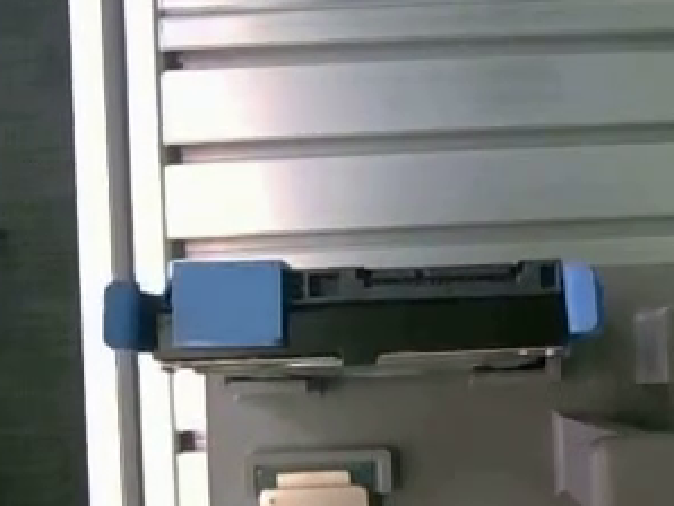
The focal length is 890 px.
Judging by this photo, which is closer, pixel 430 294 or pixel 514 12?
pixel 430 294

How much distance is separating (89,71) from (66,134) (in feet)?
3.11

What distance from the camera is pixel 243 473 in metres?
0.36

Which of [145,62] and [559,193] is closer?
[559,193]

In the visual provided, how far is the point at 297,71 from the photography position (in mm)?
391

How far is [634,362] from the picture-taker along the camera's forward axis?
0.35 m

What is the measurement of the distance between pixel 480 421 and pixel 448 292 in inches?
6.05

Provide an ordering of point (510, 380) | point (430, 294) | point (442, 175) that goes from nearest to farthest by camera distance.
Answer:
point (430, 294) < point (510, 380) < point (442, 175)

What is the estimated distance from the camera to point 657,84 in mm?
372

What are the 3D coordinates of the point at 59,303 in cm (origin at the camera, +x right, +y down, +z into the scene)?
(-37.1, 7.2, 127.4)

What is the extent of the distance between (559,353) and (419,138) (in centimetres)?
17.9

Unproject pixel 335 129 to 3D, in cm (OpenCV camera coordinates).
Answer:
(0.1, -5.1, 38.6)

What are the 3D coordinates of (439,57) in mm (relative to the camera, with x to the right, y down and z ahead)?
(44, -82, 386)

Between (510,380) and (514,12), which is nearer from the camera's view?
(510,380)

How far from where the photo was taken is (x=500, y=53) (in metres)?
0.38

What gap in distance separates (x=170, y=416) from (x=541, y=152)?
0.624 ft

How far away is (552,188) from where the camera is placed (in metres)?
0.37

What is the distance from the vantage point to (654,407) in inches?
13.58

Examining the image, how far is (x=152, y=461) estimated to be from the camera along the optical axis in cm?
37.7

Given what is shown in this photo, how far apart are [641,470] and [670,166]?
190mm

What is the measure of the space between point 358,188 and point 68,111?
1016mm

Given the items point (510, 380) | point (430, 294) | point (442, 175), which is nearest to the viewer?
point (430, 294)

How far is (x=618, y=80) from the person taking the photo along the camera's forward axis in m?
0.38
